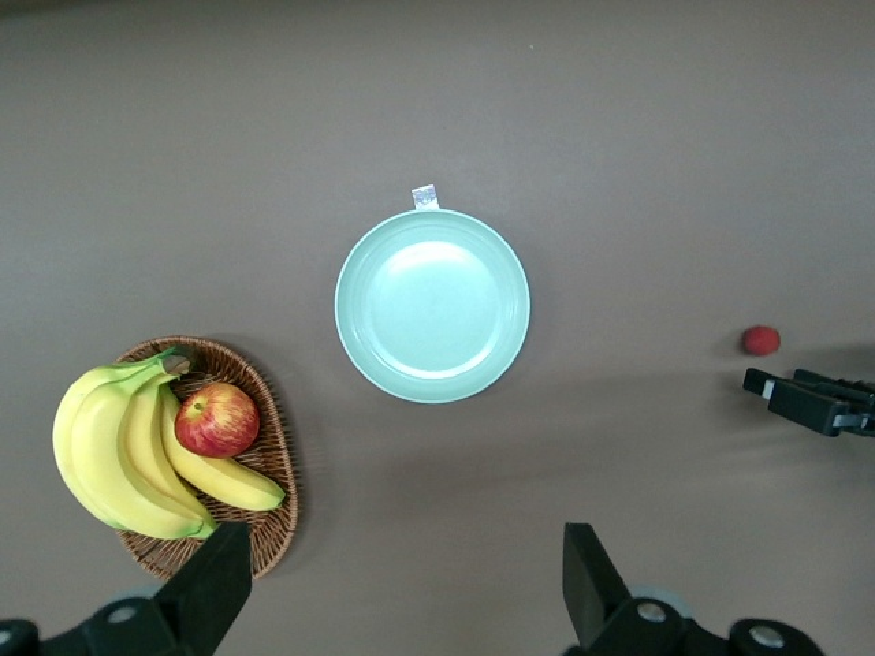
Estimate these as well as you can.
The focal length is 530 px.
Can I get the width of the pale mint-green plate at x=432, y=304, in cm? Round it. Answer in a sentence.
Width-wise, the pale mint-green plate at x=432, y=304 comes in at 20 cm.
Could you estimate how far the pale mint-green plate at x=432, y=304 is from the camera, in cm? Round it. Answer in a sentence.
From the lens, the pale mint-green plate at x=432, y=304 is about 55 cm away.
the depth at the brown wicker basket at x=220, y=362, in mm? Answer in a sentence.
In this image, the depth of the brown wicker basket at x=220, y=362 is roughly 549 mm.
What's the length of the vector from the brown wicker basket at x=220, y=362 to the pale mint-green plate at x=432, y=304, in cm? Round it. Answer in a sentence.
The distance of the brown wicker basket at x=220, y=362 from the pale mint-green plate at x=432, y=304 is about 23 cm.
